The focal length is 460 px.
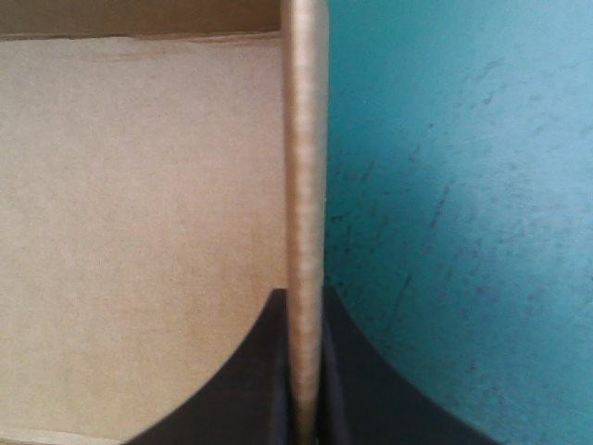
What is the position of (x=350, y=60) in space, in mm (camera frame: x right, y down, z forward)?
(36, -91, 298)

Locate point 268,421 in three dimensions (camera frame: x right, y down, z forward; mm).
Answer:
(-4, 31, 65)

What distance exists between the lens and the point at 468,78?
26.4 cm

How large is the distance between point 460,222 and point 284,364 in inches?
7.67

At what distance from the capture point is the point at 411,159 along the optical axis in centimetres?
27.0

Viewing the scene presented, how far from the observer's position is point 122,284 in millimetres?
199

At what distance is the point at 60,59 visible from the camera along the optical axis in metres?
0.190

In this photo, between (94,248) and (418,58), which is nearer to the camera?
(94,248)

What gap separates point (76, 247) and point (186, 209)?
0.172ft

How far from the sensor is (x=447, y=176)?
260mm

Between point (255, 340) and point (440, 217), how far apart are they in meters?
0.190

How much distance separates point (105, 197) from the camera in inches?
7.67

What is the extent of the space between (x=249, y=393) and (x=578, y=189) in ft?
0.725

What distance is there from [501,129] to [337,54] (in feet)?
0.375

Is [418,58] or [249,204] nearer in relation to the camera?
[249,204]

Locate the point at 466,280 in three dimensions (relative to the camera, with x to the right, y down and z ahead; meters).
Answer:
(0.092, 0.043, 0.247)

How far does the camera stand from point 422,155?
26.8cm

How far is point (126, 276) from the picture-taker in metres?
0.198

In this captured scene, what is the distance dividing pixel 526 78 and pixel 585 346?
140 mm

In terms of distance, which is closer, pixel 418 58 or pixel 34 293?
pixel 34 293

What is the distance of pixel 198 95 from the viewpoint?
18.6 centimetres
